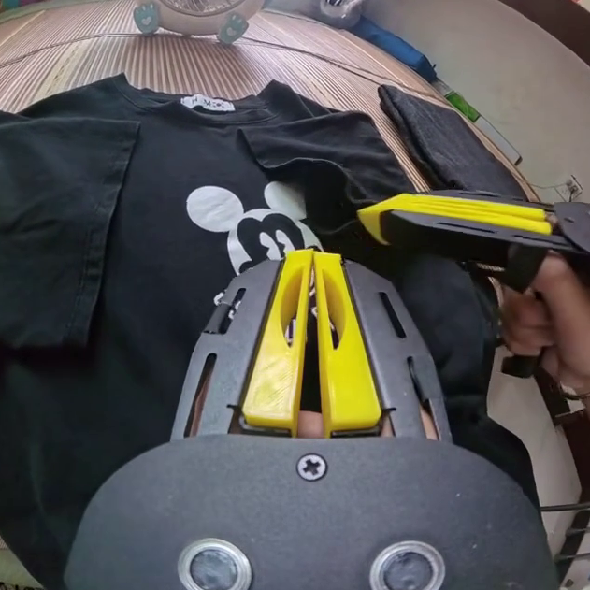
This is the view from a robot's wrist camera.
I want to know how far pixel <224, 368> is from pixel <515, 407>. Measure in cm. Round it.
Approx. 164 cm
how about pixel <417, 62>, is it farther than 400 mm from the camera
Yep
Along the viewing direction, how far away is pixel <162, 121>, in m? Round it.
Approx. 0.23 m
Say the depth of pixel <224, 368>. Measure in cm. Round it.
Approx. 8 cm
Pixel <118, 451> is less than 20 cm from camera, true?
Yep
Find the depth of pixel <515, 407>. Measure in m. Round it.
Approx. 1.03 m
